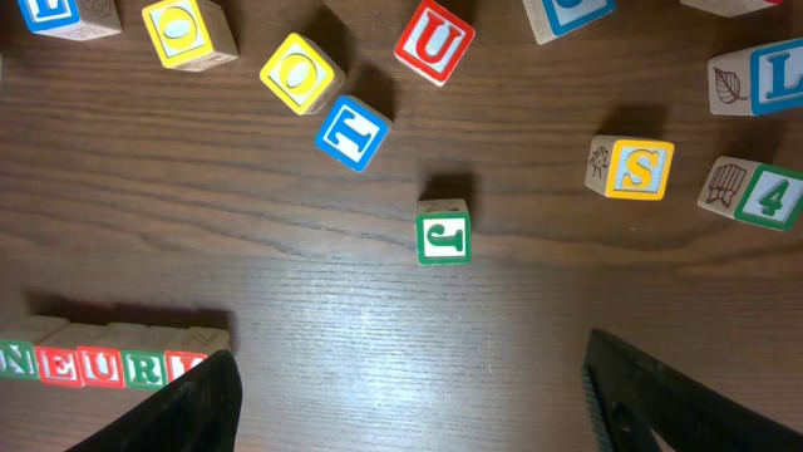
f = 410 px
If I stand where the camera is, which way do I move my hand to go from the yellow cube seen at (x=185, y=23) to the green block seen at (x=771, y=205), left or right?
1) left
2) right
2) right
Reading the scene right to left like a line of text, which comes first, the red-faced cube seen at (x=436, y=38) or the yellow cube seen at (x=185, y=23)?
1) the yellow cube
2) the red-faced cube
2) the red-faced cube
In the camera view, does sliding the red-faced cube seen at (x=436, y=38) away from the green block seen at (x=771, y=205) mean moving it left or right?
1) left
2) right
1) left
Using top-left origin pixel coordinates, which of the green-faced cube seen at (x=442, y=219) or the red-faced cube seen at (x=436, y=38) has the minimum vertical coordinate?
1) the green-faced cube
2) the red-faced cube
2) the red-faced cube
